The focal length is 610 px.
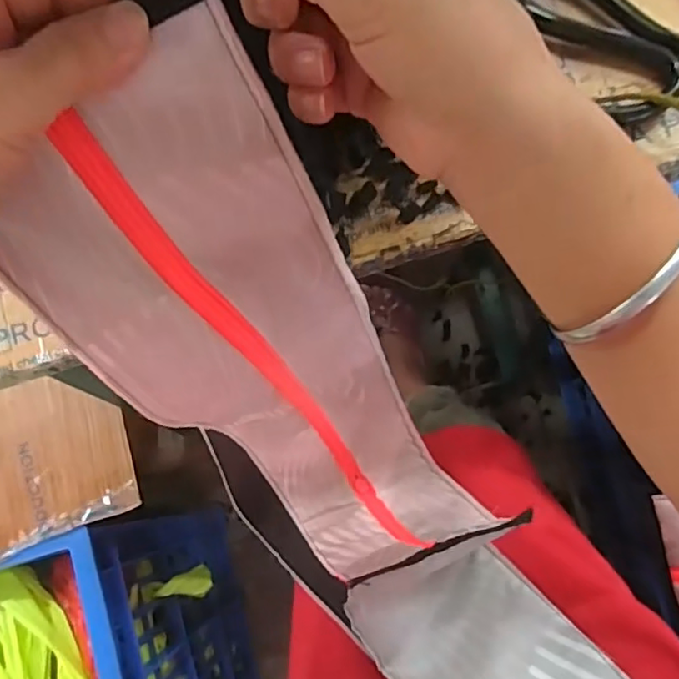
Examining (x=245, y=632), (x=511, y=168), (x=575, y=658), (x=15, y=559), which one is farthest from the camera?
(x=245, y=632)

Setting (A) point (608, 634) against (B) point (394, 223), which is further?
(A) point (608, 634)

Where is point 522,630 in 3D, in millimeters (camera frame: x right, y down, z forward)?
(142, 227, 454)

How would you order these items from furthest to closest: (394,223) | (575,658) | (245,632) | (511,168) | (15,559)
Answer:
(245,632) > (15,559) > (575,658) > (394,223) > (511,168)

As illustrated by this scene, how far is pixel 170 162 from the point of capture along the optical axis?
23.5 cm

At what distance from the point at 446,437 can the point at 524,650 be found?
0.611 ft

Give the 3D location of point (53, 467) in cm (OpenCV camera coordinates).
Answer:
(-28.1, 12.7, 57.3)

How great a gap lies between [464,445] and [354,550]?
0.493ft

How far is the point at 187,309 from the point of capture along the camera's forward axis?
0.906 ft

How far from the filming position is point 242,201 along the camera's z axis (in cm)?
24.9

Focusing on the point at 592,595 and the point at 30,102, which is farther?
the point at 592,595

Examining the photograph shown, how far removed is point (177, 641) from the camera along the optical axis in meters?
0.707

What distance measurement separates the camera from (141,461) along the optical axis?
32.34 inches

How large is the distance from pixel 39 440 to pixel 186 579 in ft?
0.839

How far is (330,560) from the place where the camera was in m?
0.448

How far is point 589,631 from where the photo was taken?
44.3cm

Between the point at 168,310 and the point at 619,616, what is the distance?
39.9cm

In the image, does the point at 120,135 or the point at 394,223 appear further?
the point at 394,223

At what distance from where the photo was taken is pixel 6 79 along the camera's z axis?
18.0 cm

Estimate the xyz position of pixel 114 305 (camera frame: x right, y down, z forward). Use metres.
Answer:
(-0.099, -0.014, 0.266)

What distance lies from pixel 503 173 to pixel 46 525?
1.753ft

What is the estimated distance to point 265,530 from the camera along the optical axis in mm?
518

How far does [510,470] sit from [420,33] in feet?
1.338
